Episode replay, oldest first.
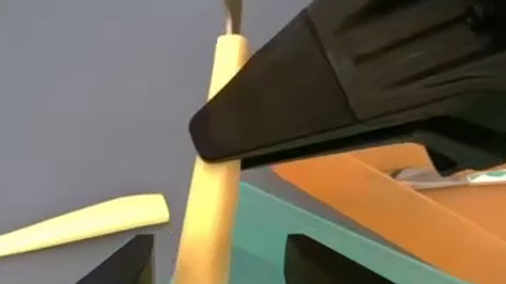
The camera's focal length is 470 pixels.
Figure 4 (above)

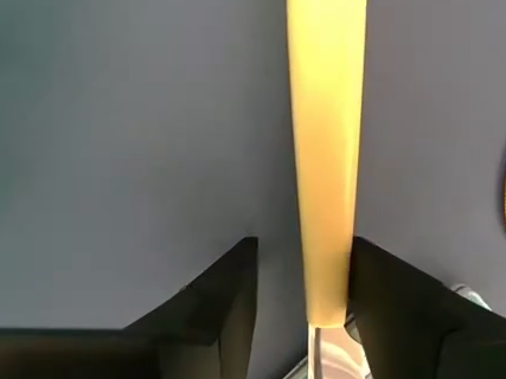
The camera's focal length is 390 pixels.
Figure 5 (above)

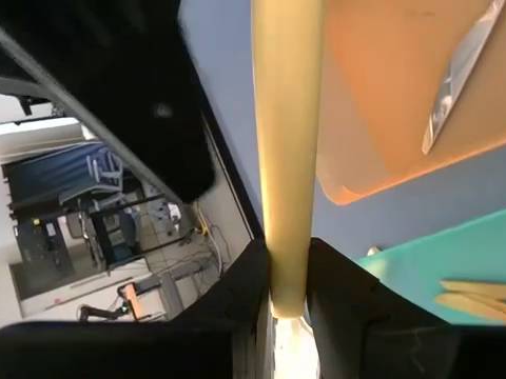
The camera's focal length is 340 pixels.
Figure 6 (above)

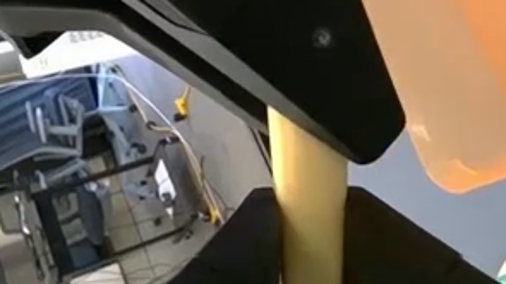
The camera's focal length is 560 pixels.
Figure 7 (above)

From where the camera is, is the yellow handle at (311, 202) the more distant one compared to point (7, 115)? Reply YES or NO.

NO

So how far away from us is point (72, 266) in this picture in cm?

325.4 cm

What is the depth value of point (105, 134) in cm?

426.2 cm

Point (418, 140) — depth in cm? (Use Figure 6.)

27.1 cm

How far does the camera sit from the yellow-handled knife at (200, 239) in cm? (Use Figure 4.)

11.6 cm

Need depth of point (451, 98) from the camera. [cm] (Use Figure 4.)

10.6 cm

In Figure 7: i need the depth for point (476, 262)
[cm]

36.6 cm

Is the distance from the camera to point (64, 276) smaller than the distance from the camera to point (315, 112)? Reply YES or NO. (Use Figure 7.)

NO

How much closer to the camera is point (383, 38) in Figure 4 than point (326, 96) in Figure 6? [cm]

19.6 cm

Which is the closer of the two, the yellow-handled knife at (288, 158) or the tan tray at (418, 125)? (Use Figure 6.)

the yellow-handled knife

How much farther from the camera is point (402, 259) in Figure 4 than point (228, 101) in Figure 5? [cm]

15.1 cm

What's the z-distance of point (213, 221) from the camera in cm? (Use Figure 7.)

328.9 cm

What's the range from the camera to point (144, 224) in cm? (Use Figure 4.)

27.7 cm

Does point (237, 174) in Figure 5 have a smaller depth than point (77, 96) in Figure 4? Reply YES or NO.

YES

